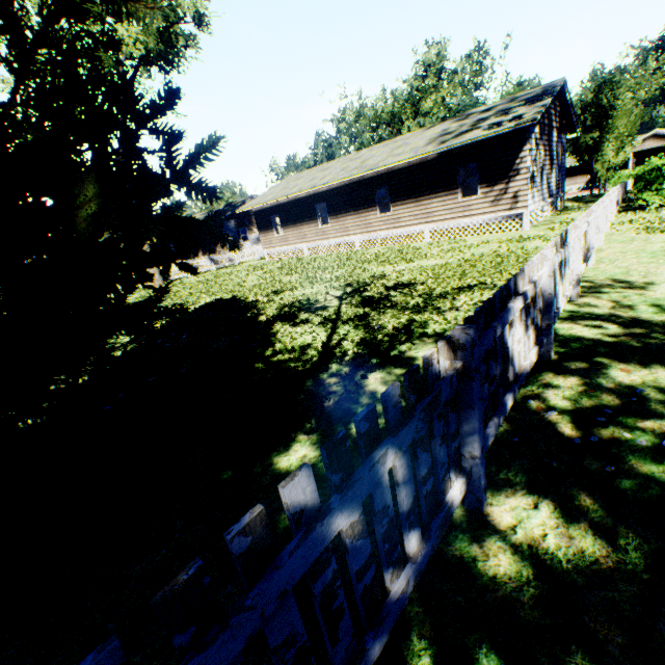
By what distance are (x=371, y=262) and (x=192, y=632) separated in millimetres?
15563

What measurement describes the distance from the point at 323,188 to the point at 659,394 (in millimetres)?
21978

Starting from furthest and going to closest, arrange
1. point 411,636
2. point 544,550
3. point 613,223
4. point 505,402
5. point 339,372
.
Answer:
1. point 613,223
2. point 339,372
3. point 505,402
4. point 544,550
5. point 411,636

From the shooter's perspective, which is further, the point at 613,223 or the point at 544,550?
the point at 613,223

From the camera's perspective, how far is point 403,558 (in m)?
2.24

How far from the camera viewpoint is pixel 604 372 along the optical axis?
3.80 metres

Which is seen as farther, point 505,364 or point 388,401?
point 505,364

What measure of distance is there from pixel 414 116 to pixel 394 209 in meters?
32.9

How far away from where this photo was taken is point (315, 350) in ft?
20.0

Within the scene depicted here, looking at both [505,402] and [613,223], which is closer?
[505,402]

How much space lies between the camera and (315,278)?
14391 mm

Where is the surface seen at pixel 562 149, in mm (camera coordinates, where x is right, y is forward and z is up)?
(14352, 20734, 11436)

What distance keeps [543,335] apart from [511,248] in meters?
9.38

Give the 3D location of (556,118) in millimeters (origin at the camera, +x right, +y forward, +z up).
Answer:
(12606, 18719, 12021)

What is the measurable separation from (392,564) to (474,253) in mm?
13017

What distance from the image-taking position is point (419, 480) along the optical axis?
1854 mm

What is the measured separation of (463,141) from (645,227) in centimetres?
780

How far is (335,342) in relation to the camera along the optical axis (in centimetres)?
648

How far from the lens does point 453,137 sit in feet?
53.3

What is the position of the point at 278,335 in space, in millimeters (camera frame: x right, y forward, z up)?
(-1196, 7430, -58)

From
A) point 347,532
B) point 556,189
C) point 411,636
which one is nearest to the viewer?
point 347,532

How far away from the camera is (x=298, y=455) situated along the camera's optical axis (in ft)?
11.4

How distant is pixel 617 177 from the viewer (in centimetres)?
4844
